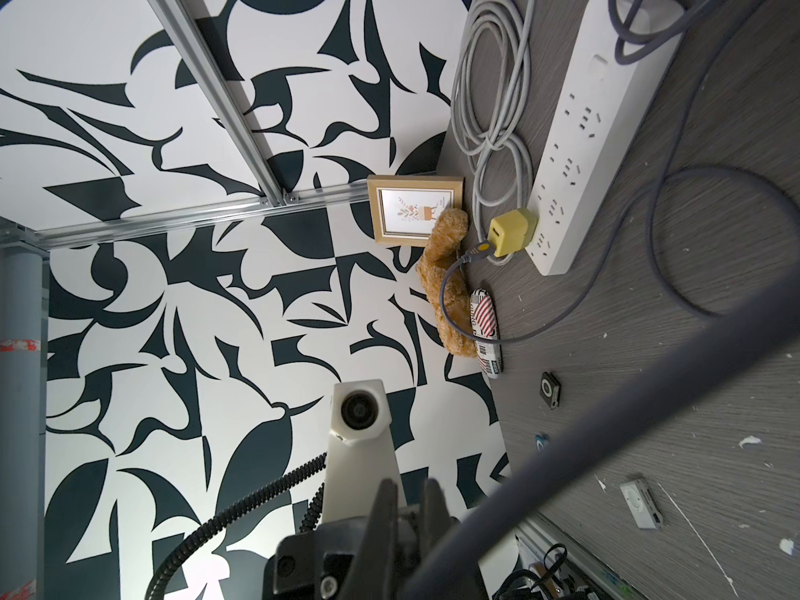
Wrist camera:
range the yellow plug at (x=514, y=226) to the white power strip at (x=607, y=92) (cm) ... 14
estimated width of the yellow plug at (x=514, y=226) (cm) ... 5
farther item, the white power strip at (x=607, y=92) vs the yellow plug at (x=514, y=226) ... yellow plug
